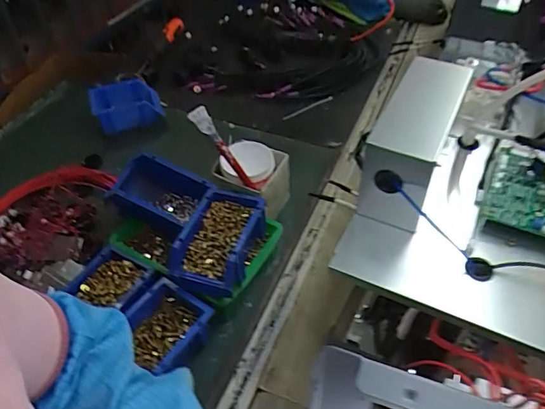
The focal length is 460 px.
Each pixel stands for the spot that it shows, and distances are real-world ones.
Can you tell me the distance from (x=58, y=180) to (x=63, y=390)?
695 mm

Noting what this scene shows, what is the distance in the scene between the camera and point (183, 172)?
2.578 ft

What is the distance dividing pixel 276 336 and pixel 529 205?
0.42 m

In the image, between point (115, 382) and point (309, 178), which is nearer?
point (115, 382)

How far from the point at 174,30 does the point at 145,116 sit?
1.442ft

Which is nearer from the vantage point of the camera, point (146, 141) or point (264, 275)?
point (264, 275)

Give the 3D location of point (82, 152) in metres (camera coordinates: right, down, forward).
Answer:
(-0.466, -0.127, 1.129)

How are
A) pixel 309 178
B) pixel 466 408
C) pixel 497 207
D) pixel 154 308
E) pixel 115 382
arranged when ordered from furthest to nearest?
1. pixel 309 178
2. pixel 154 308
3. pixel 497 207
4. pixel 115 382
5. pixel 466 408

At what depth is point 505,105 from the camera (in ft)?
2.05

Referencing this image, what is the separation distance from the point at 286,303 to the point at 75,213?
43.6cm

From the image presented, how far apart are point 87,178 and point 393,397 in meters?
0.85

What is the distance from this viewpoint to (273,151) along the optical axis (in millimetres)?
835

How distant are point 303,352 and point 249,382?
0.10 meters

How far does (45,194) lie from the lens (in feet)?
2.98

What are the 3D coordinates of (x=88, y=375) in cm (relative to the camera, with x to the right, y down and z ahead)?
(-14.3, 13.2, 35.7)

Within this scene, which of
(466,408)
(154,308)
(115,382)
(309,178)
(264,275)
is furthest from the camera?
(309,178)

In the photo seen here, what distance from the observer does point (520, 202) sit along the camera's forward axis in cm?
51.5

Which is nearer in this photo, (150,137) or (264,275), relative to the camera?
(264,275)

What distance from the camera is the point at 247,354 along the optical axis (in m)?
0.72

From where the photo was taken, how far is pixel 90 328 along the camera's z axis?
36.1 centimetres

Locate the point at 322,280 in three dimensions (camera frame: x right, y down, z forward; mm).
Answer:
(87, 132, 798)

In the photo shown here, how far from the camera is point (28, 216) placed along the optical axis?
86.6 centimetres

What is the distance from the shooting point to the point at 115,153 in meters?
1.07
